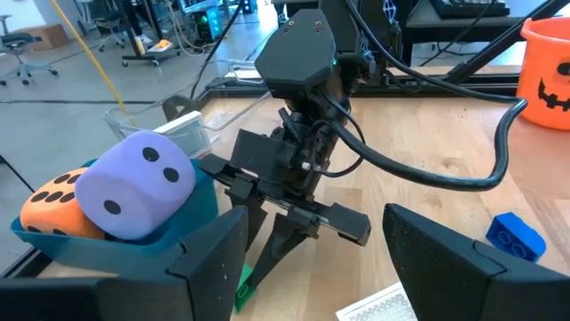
> With respect to the picture, does the big blue brick seen at (511, 235) head down or up to reach the purple die seen at (135, 186)?
Up
> Does the purple die seen at (135, 186) measure less than 7.9 cm in width?
No
> What is the camera-frame offset (left/right, up/down, forward/back) of the orange die seen at (52, 214) relative to the big blue brick seen at (511, 235)? Answer in centimeters.
Left by 43.3 cm, up by 1.8 cm, forward by 1.1 cm
> Which way across the photo must the purple die seen at (135, 186) be dragged so that it reaches the big blue brick seen at (511, 235)? Answer right or left.
Right
